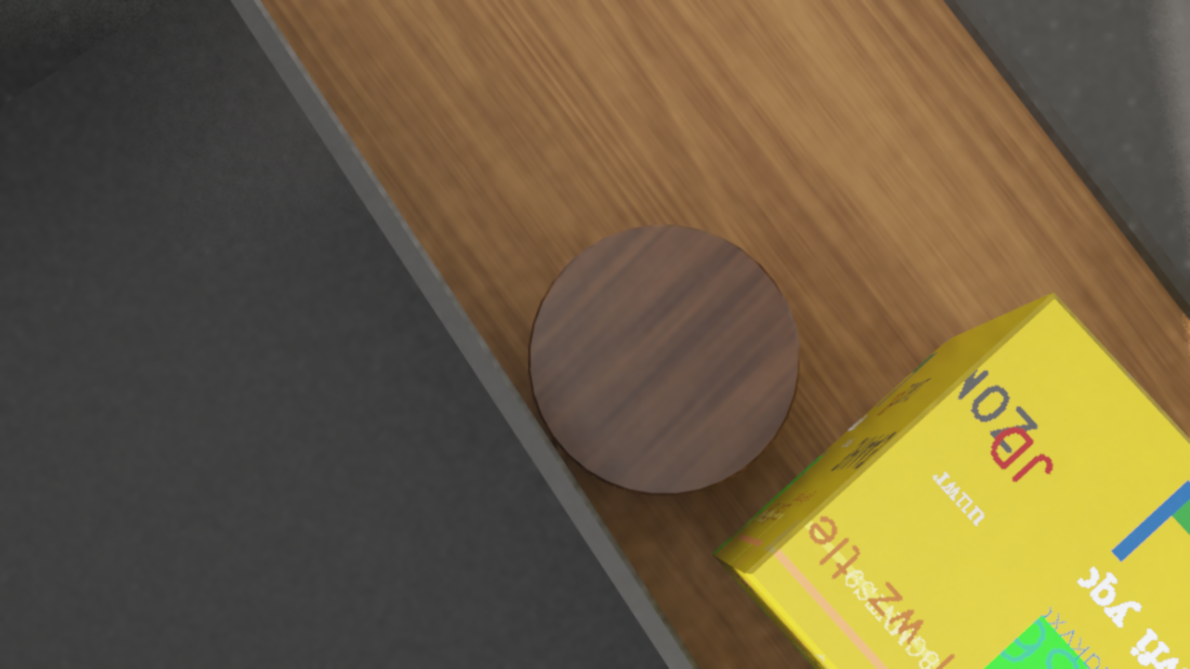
Q: What's the depth to the cylinder @ (664, 360) (millimetres)? Just the number.
A: 350
Q: What's the z-distance of the point at (516, 29) from the camera (millimetres)? Just the number.
A: 387
Q: Relative to the point at (1037, 436), how far back does the point at (933, 81) sit (millimetres)? Just the number.
A: 98
Q: Calculate the distance from the cylinder @ (664, 360) to the point at (659, 421). In millimetres, please. Just the number.
A: 11
Q: Compute the depth of the point at (659, 421) in camera coordinates. In millimetres, please. Just the number.
A: 349
Q: what is distance of the point at (537, 624) to the camera
In millimetres, please. Just the number.
A: 374
Q: Under 300 mm from the camera, the point at (350, 27)?
A: no
